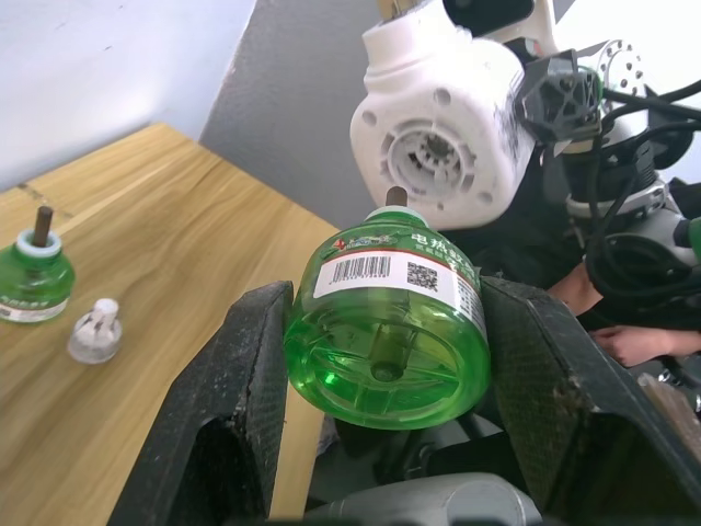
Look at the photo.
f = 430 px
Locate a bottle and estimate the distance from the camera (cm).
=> (x=386, y=332), 8.1 cm
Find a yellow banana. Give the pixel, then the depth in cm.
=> Yellow banana not visible.
